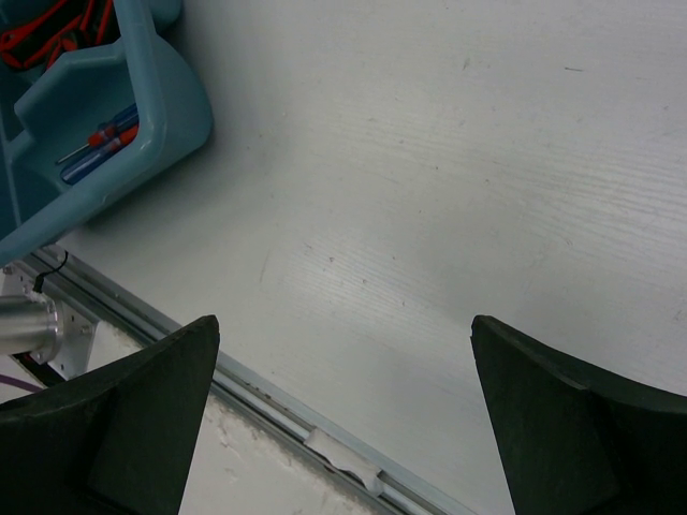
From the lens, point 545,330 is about 9.6 inches away.
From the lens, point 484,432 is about 10.3 inches away.
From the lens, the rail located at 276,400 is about 13.5 inches away.
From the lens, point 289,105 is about 13.1 inches away.
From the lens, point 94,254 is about 18.1 inches away.
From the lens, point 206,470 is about 14.4 inches away.
